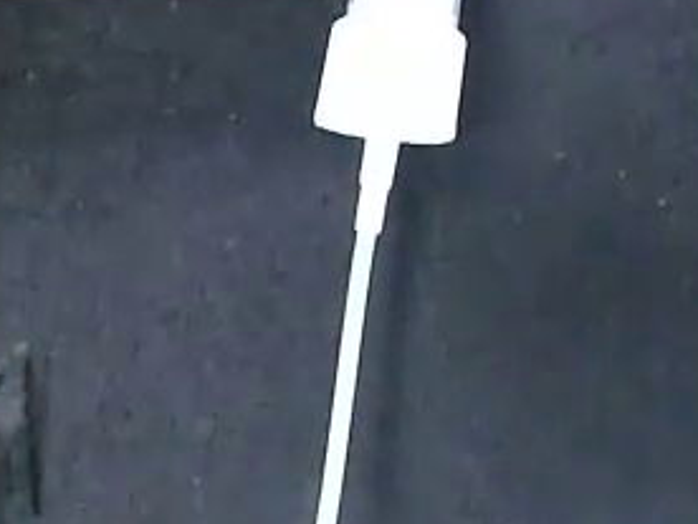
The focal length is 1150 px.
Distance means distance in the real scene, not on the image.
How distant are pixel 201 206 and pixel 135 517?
0.186 ft

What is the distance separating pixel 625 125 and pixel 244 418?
0.08 metres

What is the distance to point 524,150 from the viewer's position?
20.4 centimetres

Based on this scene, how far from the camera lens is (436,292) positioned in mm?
204

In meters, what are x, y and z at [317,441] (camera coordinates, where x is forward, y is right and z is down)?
(0.203, -0.006, 0.031)

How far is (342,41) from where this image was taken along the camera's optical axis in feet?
0.62

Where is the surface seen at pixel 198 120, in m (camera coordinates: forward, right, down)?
(0.201, -0.026, -0.025)

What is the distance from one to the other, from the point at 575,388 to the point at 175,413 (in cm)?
6.8

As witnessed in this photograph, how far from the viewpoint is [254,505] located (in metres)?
0.20

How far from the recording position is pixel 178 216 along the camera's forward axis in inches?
7.92

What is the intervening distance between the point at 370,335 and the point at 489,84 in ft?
0.16

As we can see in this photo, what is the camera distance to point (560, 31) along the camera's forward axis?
0.670 ft

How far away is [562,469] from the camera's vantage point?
0.21 meters

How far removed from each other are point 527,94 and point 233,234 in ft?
0.18

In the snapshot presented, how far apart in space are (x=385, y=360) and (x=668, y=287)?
1.91 inches

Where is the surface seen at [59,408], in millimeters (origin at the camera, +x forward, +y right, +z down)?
(201, -51, 26)

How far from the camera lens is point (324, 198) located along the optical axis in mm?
203

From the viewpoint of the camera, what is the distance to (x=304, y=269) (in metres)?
0.20
